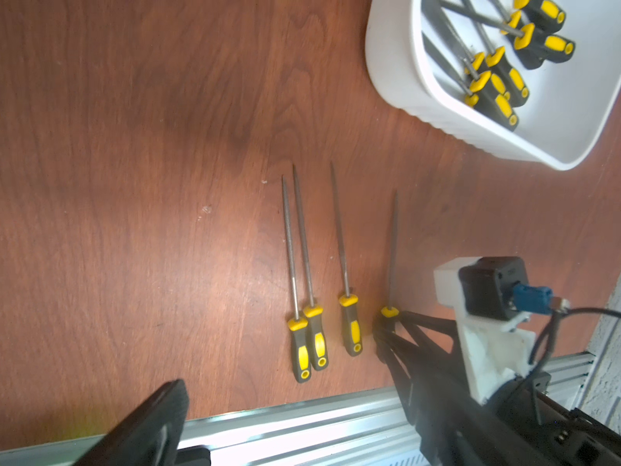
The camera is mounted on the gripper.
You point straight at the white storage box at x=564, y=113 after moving 258 mm to the right and 75 mm up.
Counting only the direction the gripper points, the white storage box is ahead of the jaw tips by 226 mm.
